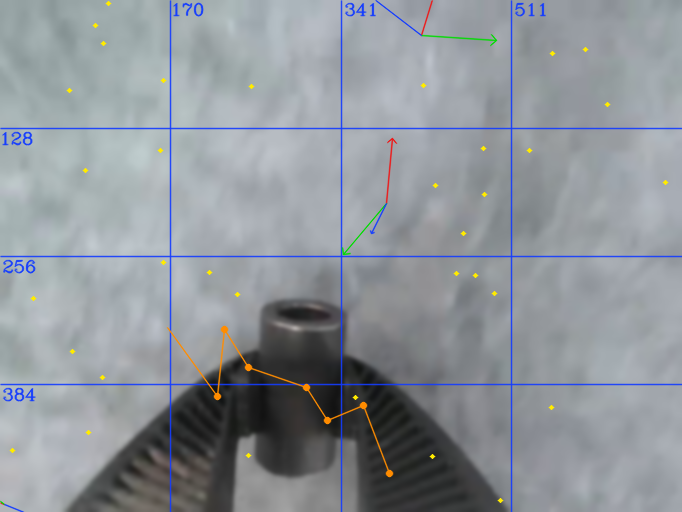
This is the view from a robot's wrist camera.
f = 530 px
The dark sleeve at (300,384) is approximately 17 millimetres in width.
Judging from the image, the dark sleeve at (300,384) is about 38 millimetres long.
